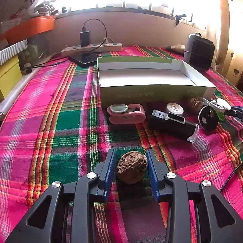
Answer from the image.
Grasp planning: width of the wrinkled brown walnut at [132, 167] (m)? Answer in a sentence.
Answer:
Side to side, the width of the wrinkled brown walnut at [132, 167] is about 0.027 metres.
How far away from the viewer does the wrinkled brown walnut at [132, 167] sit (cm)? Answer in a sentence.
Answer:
The camera is separated from the wrinkled brown walnut at [132, 167] by 9.7 centimetres.
